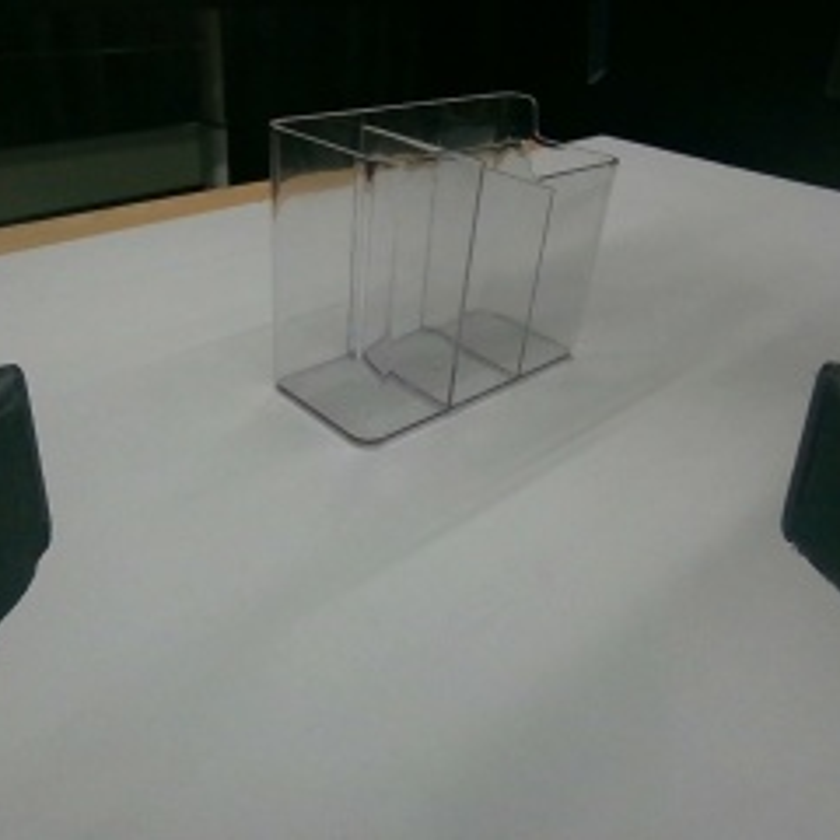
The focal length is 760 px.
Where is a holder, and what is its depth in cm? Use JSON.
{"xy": [439, 208], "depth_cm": 25.3}
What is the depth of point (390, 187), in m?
0.25
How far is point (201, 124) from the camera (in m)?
2.08
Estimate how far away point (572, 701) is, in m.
0.19
